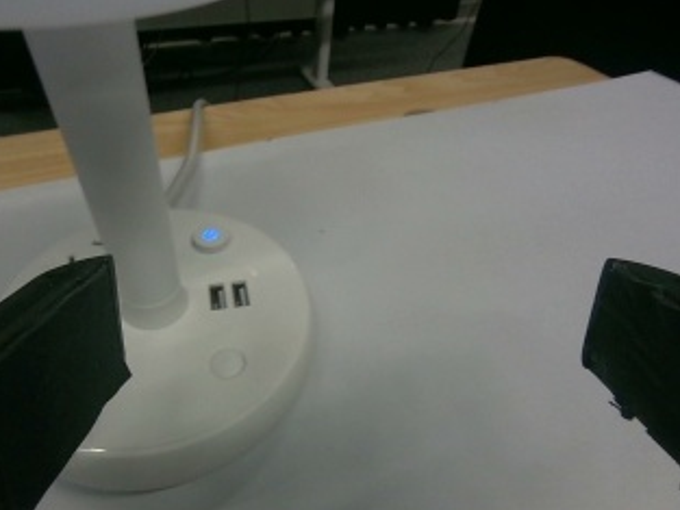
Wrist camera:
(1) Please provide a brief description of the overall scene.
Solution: A white device with an upright column stands on a table covered by a white sheet, with a wooden edge visible along the far side. Its base has two USB ports and a button with a blue light, and a pale cable runs behind it. Dark gripper fingers appear at the left and right edges of the view.
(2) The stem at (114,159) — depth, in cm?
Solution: 11.9
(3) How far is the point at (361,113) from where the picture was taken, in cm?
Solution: 40.0
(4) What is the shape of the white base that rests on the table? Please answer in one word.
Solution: Round
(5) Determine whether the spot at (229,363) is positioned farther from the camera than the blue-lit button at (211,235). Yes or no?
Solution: no
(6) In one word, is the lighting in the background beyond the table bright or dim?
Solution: Dim
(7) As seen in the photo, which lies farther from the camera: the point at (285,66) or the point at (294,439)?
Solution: point at (285,66)
